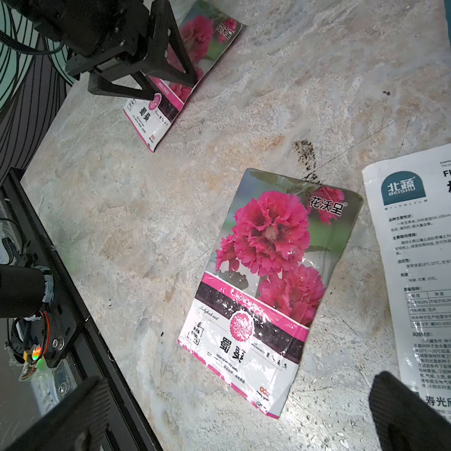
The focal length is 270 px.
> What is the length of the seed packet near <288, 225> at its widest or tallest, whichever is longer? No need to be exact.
17 centimeters.
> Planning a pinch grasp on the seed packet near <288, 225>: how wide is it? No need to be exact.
11 centimeters.
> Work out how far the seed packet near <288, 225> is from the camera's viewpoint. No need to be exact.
23 centimeters.
